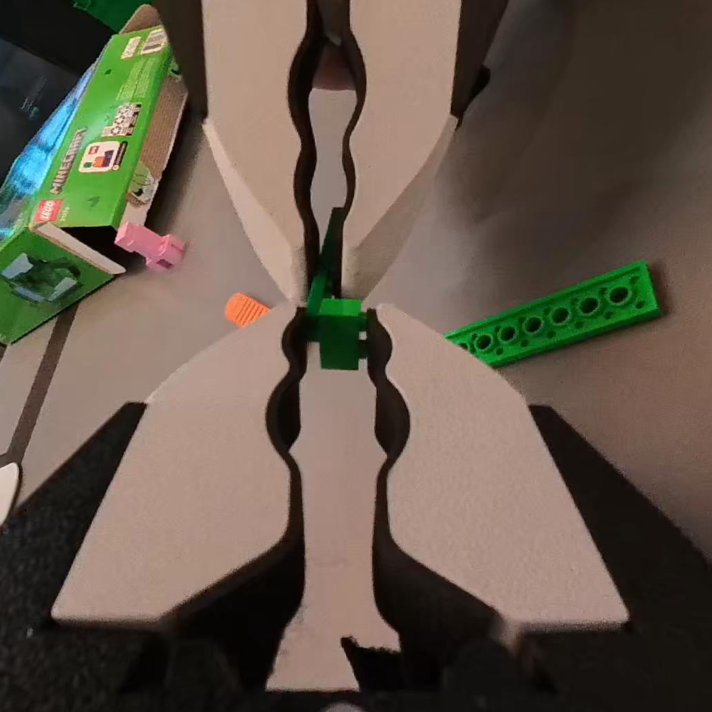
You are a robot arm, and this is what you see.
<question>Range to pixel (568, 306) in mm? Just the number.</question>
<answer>161</answer>
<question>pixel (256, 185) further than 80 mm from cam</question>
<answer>yes</answer>
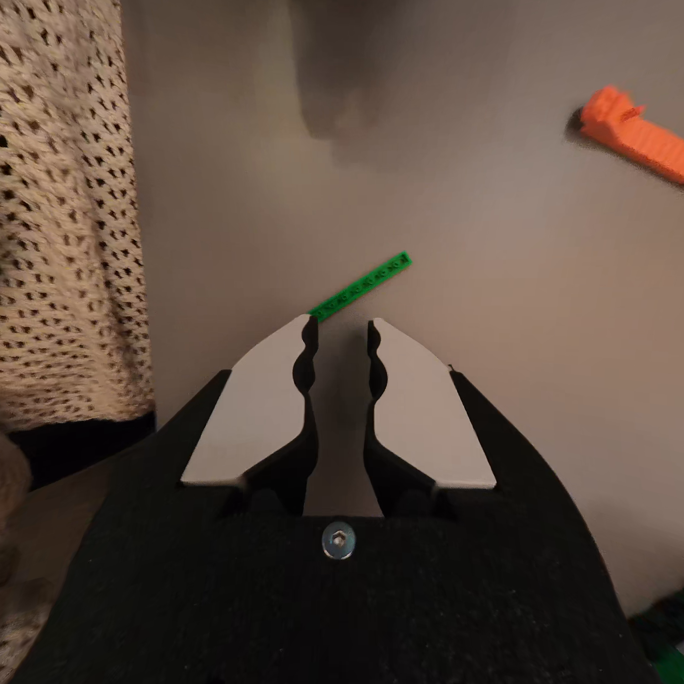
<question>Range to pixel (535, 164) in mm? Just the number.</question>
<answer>153</answer>
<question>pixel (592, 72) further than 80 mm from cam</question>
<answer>yes</answer>
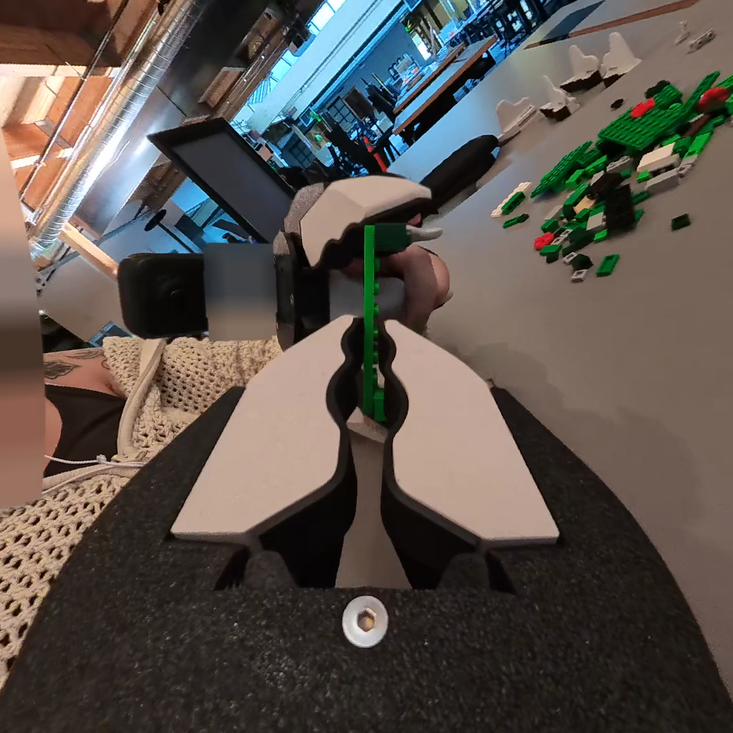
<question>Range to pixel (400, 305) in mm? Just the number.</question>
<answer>226</answer>
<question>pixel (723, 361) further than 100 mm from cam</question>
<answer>yes</answer>
